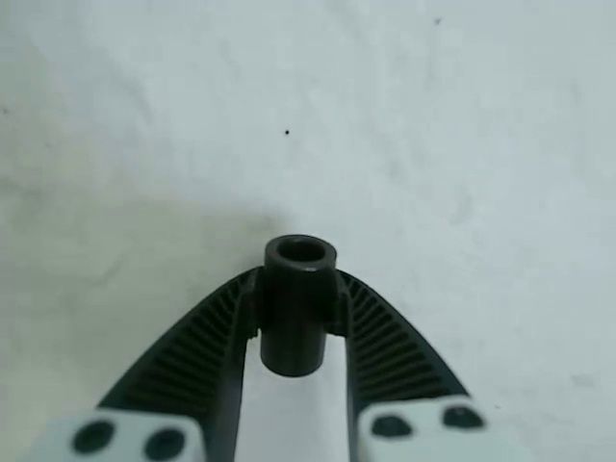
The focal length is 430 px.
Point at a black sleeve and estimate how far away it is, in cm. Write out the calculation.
Position in the image: (299, 312)
Edges: (302, 235), (302, 375)
Span in pixels = 375 − 235 = 140 px
Actual span ≈ 4.1 cm
Depth = focal length × actual span ÷ span in pixels = 430 × 4.1 ÷ 140 = 12.6 cm
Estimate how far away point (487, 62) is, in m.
0.123
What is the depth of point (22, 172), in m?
0.123
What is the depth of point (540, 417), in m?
0.150
